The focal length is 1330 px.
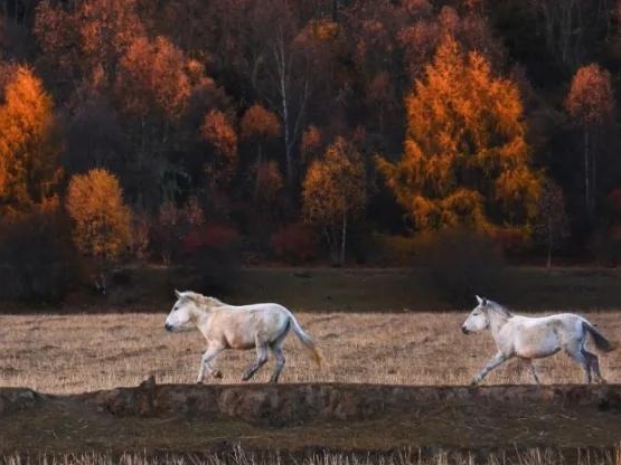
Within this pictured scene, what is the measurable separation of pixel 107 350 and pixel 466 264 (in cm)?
3382

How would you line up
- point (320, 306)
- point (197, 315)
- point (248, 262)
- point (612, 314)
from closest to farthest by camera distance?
point (197, 315)
point (612, 314)
point (320, 306)
point (248, 262)

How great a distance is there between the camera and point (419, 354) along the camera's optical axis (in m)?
31.6

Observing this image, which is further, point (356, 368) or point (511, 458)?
point (356, 368)

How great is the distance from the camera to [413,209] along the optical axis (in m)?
79.5

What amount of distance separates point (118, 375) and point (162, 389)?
6.35 meters

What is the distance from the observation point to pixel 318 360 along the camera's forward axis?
74.8 feet

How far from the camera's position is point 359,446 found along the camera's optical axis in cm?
1855

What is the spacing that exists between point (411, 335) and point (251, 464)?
2055 cm

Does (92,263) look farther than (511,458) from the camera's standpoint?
Yes

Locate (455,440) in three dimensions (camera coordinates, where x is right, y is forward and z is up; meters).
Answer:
(2.02, 18.64, -2.91)

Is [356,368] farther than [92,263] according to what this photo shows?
No

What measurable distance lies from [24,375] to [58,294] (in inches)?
1633

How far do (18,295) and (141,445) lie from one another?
50.4m

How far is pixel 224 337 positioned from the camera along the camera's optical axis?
2257 cm

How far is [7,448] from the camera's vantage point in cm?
1854

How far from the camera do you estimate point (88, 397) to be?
20.5 meters

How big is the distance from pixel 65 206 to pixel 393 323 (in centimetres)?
3632

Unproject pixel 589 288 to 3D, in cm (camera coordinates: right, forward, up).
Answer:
(1377, 6649, -279)

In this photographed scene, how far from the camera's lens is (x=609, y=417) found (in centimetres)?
1955

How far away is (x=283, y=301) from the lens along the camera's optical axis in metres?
64.5

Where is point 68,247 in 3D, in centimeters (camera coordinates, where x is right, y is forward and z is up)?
(-1275, 6947, -80)

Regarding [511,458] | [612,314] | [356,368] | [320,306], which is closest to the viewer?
[511,458]
